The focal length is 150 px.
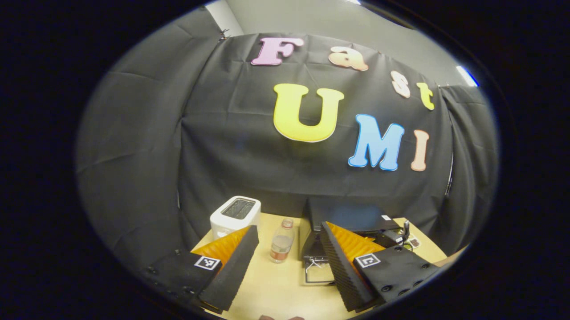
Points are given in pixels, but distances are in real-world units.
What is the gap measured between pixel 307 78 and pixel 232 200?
754 millimetres

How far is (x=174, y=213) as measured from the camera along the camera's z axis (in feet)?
1.977

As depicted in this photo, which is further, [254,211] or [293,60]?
[293,60]

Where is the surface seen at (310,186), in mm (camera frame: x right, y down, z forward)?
(127, 135, 701)

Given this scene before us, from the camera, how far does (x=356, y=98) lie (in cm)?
61.5

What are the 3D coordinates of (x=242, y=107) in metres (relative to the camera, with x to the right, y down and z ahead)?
(-0.213, -0.319, 0.641)

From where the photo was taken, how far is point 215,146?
67.7cm

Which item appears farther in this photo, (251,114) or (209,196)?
(209,196)

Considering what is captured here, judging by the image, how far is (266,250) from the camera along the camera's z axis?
0.444m

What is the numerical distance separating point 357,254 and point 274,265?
0.444 meters

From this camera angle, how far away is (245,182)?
713 millimetres

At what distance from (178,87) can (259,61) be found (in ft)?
1.586

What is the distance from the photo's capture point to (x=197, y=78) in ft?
1.918

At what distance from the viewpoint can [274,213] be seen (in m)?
0.744

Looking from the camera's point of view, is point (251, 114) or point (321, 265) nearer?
point (321, 265)

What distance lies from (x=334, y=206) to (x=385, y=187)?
1.404ft

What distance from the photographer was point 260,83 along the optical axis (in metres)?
0.624

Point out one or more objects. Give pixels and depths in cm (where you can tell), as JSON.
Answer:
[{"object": "white two-slot toaster", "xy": [234, 216], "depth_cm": 42.1}, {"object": "pale wooden table", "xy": [276, 289]}, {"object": "pale cap", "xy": [288, 222], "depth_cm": 35.9}, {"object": "black electric oven", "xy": [352, 220], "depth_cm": 41.3}]
